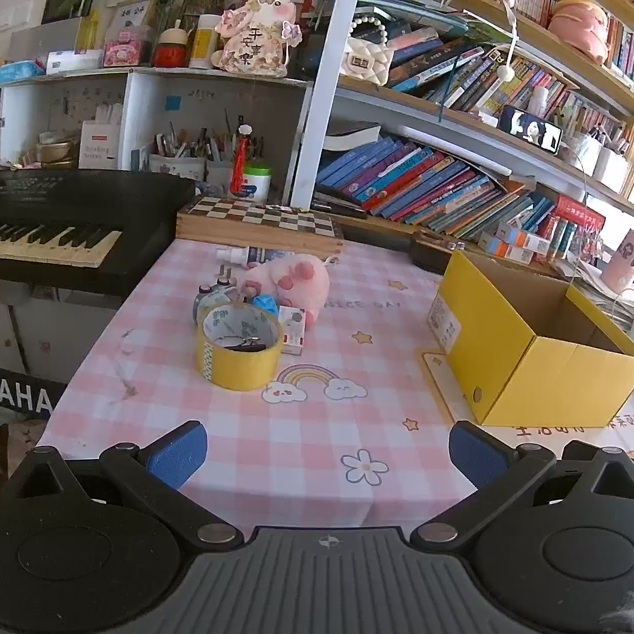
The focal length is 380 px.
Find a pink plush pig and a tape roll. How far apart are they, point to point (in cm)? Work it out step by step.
Pink plush pig: at (296, 280), depth ≈ 42.2 cm
Tape roll: at (227, 323), depth ≈ 38.6 cm
Gap across the image ≈ 8.6 cm
Depth gap = 42.2 - 38.6 = 3.6 cm
Distance = sqrt(gap across the image^2 + depth gap^2) = sqrt(8.6^2 + 3.6^2) = 9.3 cm
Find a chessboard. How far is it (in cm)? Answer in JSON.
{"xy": [227, 221], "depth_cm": 58.4}
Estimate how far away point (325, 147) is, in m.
0.698
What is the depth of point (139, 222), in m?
0.536
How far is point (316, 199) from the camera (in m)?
0.757
